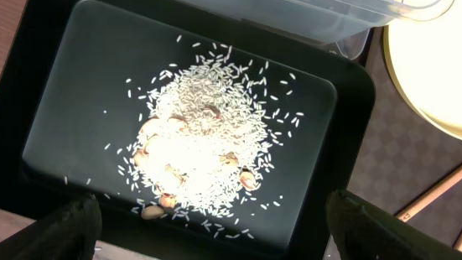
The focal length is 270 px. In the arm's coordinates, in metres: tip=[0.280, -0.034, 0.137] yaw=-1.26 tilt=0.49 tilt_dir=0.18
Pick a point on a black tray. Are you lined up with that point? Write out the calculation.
Black tray: at (101, 26)
Spot straight below the gripper: (200, 154)
Offset right in the picture ≈ -0.088 m
Offset up in the picture ≈ 0.110 m
Picture right, in the arm's axes = (cos(yaw), sin(yaw)) = (cos(-1.26), sin(-1.26)) = (0.306, -0.952)
Picture up, in the arm's axes = (-sin(yaw), cos(yaw)) = (0.952, 0.306)
Move = offset right * picture right + offset up * picture up = -0.088 * (0.306, -0.952) + 0.110 * (0.952, 0.306) = (0.078, 0.117) m
New position = tip + move = (0.280, -0.034) + (0.078, 0.117) = (0.358, 0.083) m
Length of the move = sqrt(0.078^2 + 0.117^2) = 0.141 m
Lined up (within 0.02 m)? 0.141 >= 0.02, so no
